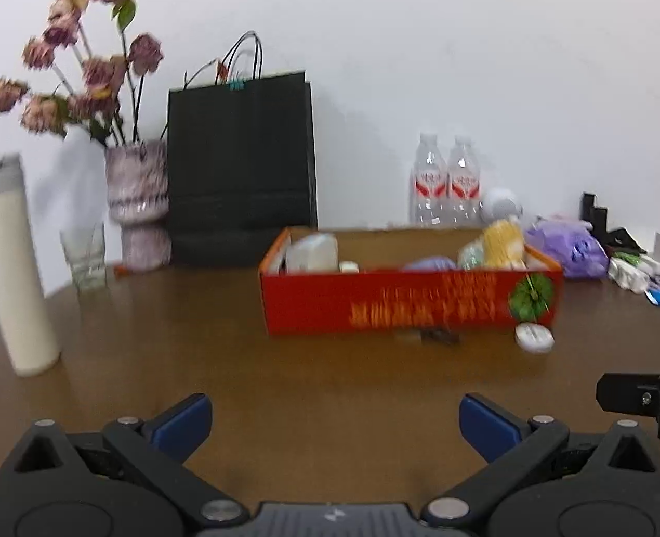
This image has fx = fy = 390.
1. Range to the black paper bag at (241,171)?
Somewhere near 0.621 metres.
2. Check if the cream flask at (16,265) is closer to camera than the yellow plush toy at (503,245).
yep
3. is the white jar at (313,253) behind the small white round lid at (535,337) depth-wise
yep
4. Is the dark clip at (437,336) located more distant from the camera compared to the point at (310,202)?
nope
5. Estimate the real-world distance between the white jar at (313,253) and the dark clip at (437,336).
approx 0.207 metres
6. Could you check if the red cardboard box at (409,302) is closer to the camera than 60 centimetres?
yep
